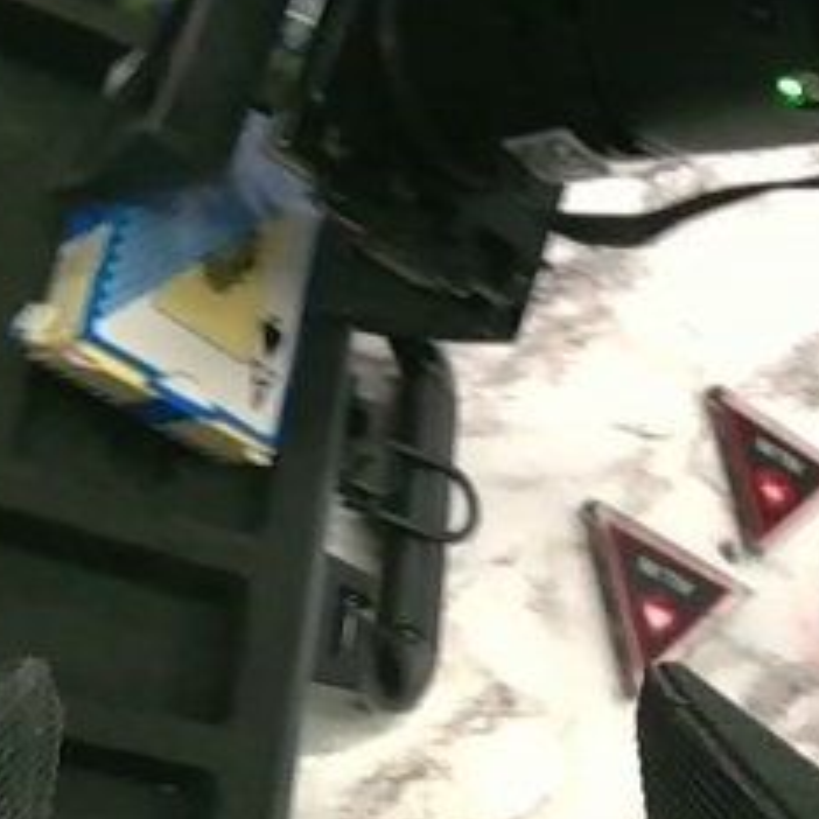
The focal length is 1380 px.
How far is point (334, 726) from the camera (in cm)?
40.7
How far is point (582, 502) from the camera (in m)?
0.48
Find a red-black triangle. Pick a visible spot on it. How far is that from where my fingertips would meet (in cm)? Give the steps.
Where the fingertips would meet: at (345, 691), depth ~ 14.9 cm
Red-black triangle: at (663, 589), depth ~ 47.7 cm
Forward = object depth - fingertip depth = 47.7 - 14.9 = 32.8 cm
Right of the fingertips ~ 9.6 cm
Down from the fingertips ~ 0.6 cm
Distance = sqrt(forward**2 + right**2 + down**2) = sqrt(32.8**2 + 9.6**2 + 0.6**2) = 34.2 cm
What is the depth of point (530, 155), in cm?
29.1
